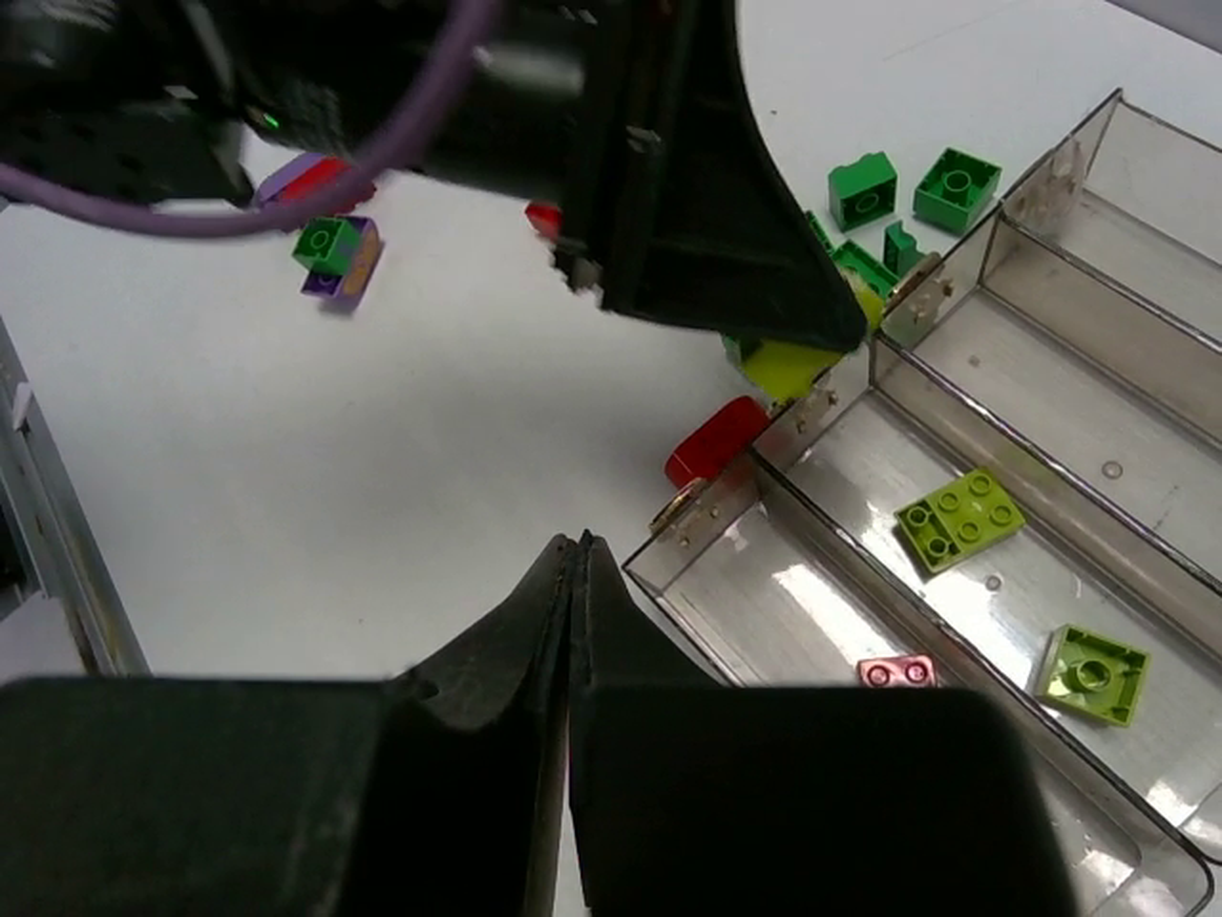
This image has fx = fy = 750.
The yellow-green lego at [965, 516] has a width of 32mm.
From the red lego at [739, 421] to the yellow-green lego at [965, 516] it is 118mm.
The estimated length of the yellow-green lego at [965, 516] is 48mm.
